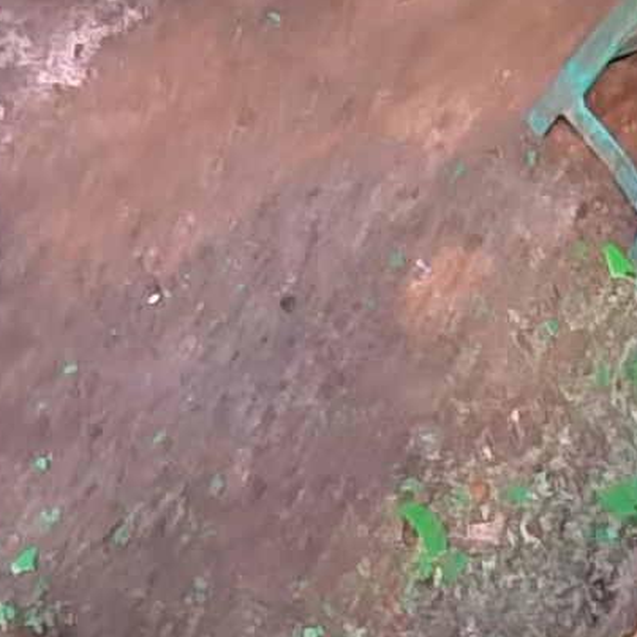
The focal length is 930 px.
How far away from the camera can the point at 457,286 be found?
1.389m

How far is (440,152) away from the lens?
1.462 meters

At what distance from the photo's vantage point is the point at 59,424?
50.80 inches

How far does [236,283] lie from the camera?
137.5 centimetres

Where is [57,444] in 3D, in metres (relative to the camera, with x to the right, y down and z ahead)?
(-0.363, 0.173, 1.281)

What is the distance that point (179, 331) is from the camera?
134.7 centimetres

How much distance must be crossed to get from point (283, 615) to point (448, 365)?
0.405 m

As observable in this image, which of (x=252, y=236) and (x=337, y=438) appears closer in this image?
(x=337, y=438)

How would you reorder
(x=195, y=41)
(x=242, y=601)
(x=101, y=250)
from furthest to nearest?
(x=195, y=41), (x=101, y=250), (x=242, y=601)

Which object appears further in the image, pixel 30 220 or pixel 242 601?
pixel 30 220

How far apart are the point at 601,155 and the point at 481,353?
0.356 m

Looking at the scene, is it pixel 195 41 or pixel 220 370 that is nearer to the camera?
pixel 220 370

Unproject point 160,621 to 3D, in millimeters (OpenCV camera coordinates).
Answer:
(-202, 381, 1199)

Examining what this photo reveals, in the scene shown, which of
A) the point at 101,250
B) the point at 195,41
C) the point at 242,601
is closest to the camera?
the point at 242,601

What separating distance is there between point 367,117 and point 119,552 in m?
0.769

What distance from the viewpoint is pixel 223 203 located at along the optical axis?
1.437 meters

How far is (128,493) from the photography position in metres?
1.259

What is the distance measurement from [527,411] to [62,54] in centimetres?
93.1

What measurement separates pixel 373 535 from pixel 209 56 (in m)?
0.819

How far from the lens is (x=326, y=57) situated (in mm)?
1524

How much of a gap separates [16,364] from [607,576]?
33.48 inches

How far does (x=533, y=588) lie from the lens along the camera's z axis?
4.066 feet

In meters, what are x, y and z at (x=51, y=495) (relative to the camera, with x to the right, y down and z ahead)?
(-0.361, 0.236, 1.250)
